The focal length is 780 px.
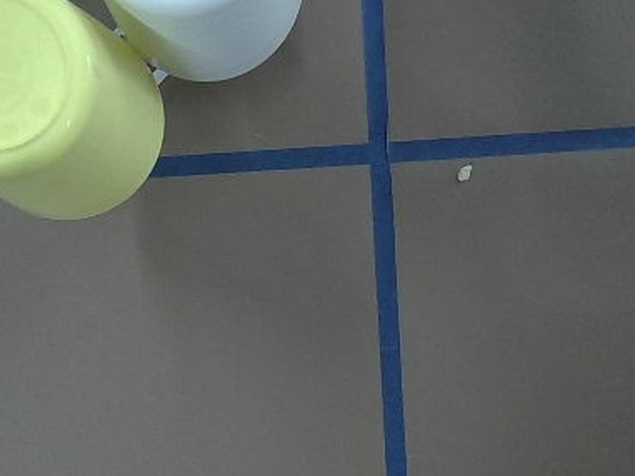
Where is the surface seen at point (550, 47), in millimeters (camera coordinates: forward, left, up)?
(378, -108, 88)

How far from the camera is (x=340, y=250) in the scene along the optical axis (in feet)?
1.220

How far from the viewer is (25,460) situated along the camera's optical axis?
0.363 meters

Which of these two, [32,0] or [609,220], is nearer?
[32,0]

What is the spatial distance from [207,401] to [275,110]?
0.144 meters

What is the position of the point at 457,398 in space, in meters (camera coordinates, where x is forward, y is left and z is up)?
(0.371, -0.067, -0.077)

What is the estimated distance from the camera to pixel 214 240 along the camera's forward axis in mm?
370

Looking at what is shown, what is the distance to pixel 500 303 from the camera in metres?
0.374

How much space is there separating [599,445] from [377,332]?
0.387 ft

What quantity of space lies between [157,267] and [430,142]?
143mm

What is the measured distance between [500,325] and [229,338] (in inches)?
5.09

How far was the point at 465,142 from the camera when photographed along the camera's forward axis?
37.6 centimetres

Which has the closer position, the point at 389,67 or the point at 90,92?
the point at 90,92

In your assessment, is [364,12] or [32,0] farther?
[364,12]

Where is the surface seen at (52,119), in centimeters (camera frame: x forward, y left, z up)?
(21.4, 7.4, 3.3)

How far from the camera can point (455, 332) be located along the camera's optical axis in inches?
14.66

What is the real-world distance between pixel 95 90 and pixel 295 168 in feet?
0.529

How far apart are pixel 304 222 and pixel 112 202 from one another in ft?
0.373

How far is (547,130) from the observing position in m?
0.377

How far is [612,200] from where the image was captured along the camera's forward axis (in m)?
0.377

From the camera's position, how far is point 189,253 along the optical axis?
14.54 inches
